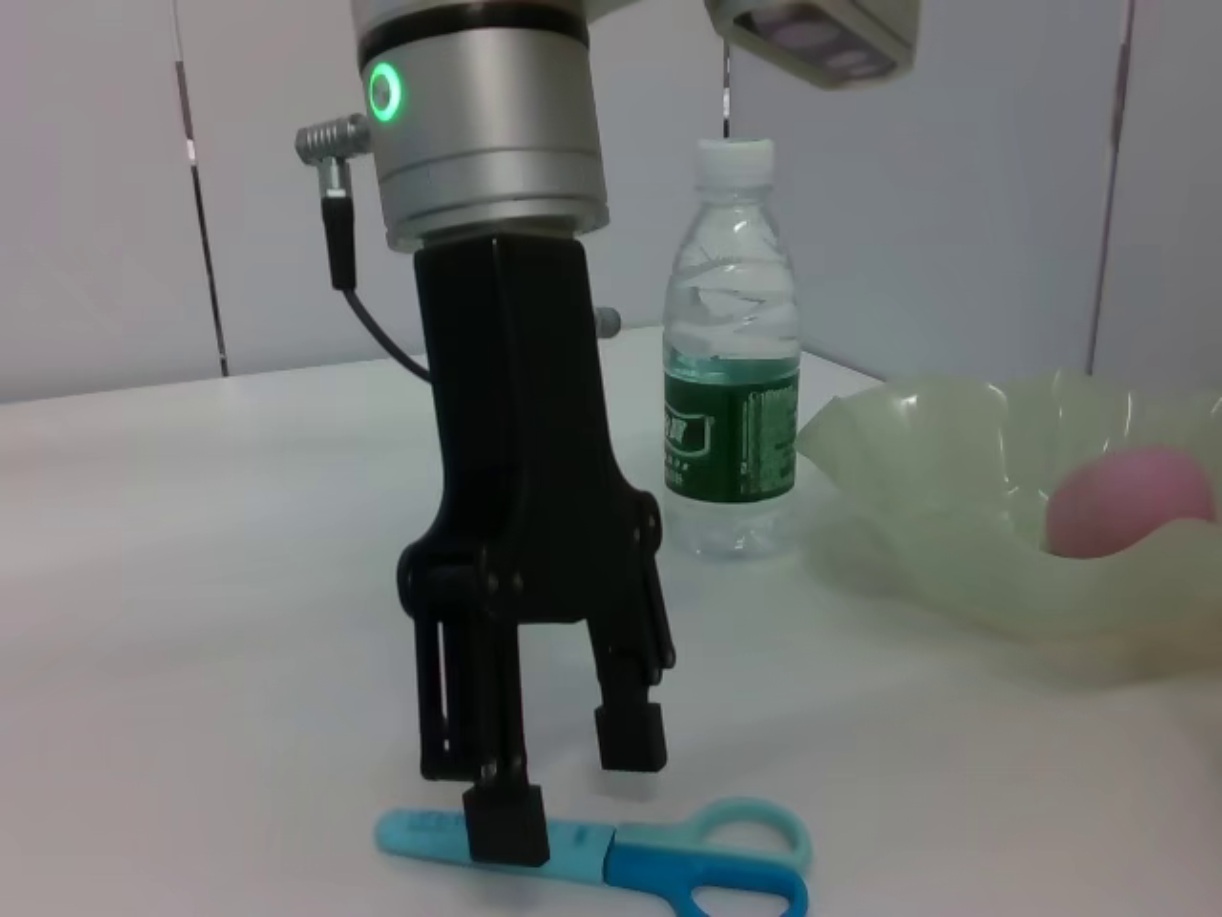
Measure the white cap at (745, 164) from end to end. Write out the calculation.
Physical size ≈ 3.0 cm
Edge pixels: (697, 164), (774, 164)
Size in the image = 774 − 697 = 77 px
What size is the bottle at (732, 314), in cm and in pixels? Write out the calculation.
Physical size ≈ 17.6 cm
Edge pixels: (732, 140), (732, 554)
Size in the image = 554 − 140 = 414 px
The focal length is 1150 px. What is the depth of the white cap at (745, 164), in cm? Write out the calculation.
Distance = focal length × physical size ÷ size in the image = 1150 × 3.0 ÷ 77 = 44.8 cm
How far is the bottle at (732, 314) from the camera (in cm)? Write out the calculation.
Distance = focal length × physical size ÷ size in the image = 1150 × 17.6 ÷ 414 = 48.9 cm
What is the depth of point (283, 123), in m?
0.796
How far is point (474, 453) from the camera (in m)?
0.271
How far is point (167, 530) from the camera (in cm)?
55.7
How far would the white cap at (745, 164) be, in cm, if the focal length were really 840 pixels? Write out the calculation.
Distance = focal length × physical size ÷ size in the image = 840 × 3.0 ÷ 77 = 32.7 cm
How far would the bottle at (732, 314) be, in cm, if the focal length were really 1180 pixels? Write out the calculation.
Distance = focal length × physical size ÷ size in the image = 1180 × 17.6 ÷ 414 = 50.2 cm
